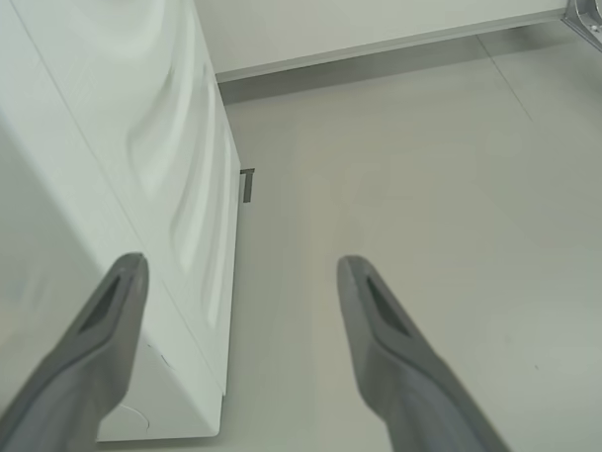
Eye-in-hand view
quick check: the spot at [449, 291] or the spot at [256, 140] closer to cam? the spot at [449, 291]
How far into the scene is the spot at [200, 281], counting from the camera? 45.9 centimeters
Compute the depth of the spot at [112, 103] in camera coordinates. 30.7 centimeters
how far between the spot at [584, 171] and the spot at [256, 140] 46.4 centimeters
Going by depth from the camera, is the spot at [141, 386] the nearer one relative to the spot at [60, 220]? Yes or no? no
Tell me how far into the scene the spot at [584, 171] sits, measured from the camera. 66.9 centimeters
